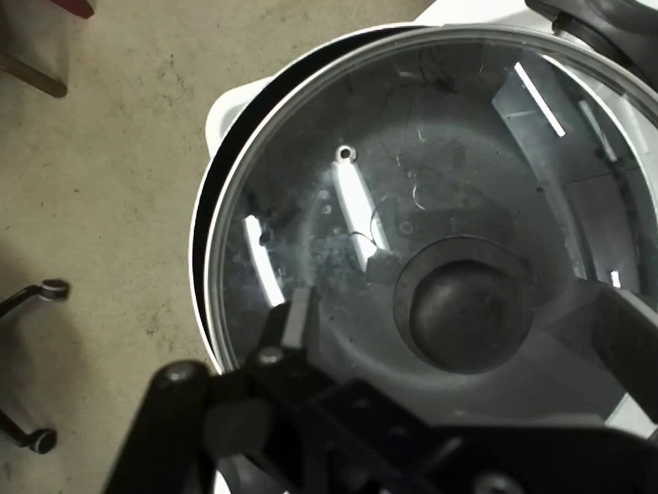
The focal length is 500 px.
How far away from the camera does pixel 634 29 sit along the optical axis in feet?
0.683

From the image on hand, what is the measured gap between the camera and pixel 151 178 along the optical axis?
4.434 ft

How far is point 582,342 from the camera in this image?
213 mm

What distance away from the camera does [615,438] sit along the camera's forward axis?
0.091 metres

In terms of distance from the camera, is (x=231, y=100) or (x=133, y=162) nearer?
(x=231, y=100)

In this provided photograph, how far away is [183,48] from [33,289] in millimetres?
766

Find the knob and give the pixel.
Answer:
(471, 322)

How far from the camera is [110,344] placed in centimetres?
144.1

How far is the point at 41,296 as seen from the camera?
1.439 m

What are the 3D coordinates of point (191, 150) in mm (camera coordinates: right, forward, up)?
(-348, 1305, 245)

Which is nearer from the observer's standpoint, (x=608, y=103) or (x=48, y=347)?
(x=608, y=103)

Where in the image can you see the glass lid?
(467,172)

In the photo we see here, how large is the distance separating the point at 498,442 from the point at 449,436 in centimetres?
1.1

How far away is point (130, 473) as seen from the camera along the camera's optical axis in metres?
0.084

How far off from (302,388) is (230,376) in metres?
0.021

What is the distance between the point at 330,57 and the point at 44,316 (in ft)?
5.005

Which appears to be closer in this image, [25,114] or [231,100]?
[231,100]

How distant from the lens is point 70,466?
59.95 inches

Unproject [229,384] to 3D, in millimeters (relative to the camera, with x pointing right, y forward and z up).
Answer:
(-22, 114, -31)
